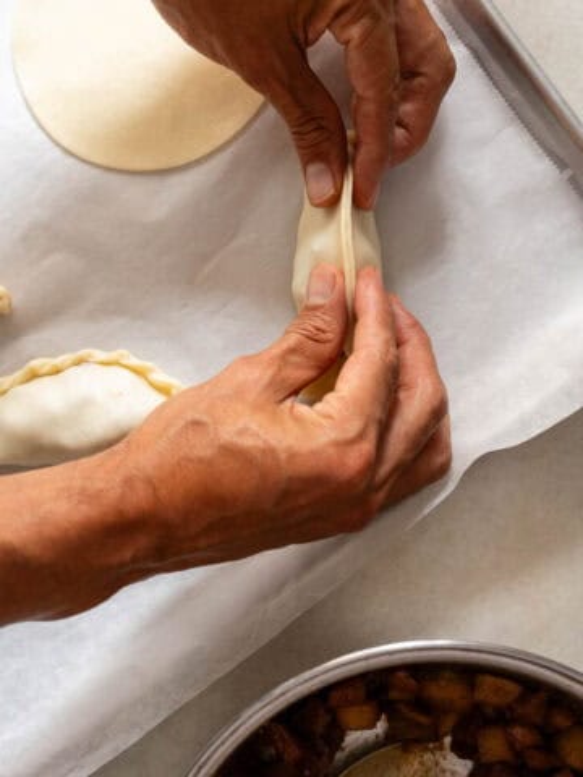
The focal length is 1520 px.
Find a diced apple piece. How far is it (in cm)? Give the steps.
Location: (447, 692)
Endpoints: (421, 687), (472, 696)
Span in pixels = sqrt((472 - 421)^2 + (696 - 687)^2) = 52 px
Actual span: about 2.2 cm
Distance = focal length * actual span / span in pixels = 1520 * 2.2 / 52 = 64.3 cm
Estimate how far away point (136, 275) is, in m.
0.674
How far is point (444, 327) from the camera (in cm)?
66.7
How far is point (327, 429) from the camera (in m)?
0.570
